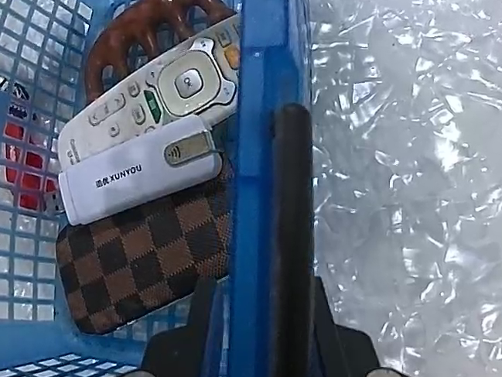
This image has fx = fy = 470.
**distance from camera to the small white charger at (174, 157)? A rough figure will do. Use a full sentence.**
The small white charger at (174, 157) has a depth from the camera of 22 cm.

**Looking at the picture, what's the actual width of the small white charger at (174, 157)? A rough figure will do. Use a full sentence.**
Edge to edge, the small white charger at (174, 157) spans 3 cm.

